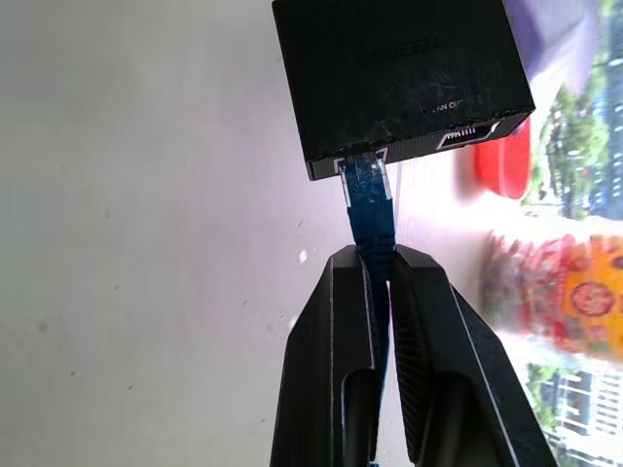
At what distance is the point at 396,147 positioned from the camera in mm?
90

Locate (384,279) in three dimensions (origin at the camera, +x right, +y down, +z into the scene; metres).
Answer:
(0.019, 0.011, 0.093)

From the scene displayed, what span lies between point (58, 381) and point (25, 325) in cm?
2.3

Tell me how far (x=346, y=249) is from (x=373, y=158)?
0.91 inches

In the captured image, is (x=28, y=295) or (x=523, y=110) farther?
(x=28, y=295)

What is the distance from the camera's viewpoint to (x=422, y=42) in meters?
0.091

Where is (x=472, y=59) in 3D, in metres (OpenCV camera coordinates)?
(0.039, -0.041, 0.089)

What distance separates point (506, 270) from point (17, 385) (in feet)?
1.298

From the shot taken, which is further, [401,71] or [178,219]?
[178,219]

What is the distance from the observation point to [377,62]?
0.091 metres

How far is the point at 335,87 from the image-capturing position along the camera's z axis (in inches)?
3.61

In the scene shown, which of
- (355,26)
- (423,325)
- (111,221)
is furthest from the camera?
(111,221)

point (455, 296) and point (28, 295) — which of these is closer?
point (455, 296)

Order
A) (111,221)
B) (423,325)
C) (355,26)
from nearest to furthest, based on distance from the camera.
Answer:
(423,325) < (355,26) < (111,221)

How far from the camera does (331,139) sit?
90 mm

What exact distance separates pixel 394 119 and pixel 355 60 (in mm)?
18

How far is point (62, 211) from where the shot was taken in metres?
0.127

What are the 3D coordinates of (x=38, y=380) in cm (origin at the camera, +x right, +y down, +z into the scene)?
(-8.6, 4.8, 12.2)

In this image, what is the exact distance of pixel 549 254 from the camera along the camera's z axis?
0.374m

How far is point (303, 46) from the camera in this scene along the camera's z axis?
9.4 centimetres

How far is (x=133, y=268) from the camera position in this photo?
0.485 ft

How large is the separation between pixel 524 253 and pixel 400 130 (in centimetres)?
35.9

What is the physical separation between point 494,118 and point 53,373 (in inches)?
5.95
